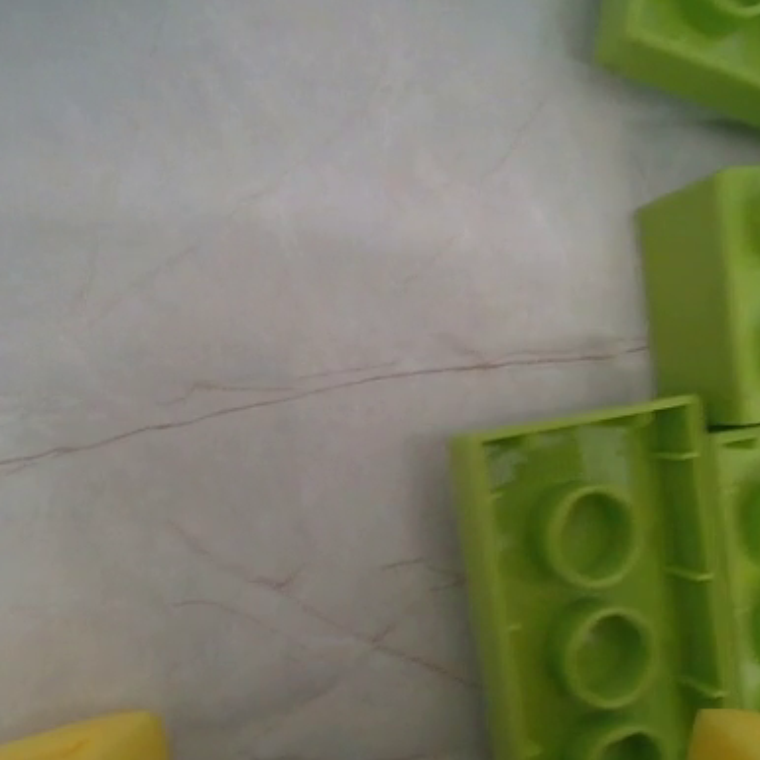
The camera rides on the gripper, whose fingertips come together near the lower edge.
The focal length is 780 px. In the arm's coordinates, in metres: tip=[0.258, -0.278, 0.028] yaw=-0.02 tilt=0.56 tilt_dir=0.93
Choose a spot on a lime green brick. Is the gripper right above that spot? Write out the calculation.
Lime green brick: at (591, 634)
Spot straight below the gripper: (399, 721)
Error right in the image ~ 0.024 m
Error up in the image ~ 0.011 m
Image right, in the arm's axes = (cos(yaw), sin(yaw)) = (cos(-0.02), sin(-0.02)) = (1.000, -0.020)
Image up, in the arm's axes = (-sin(yaw), cos(yaw)) = (0.020, 1.000)
Move = error right * image right + error up * image up = 0.024 * (1.000, -0.020) + 0.011 * (0.020, 1.000) = (0.024, 0.011) m
Target = tip + move = (0.258, -0.278) + (0.024, 0.011) = (0.282, -0.267) m
Length of the move = sqrt(0.024**2 + 0.011**2) = 0.026 m
Lined up (within 0.02 m)? 0.026 >= 0.02, so no
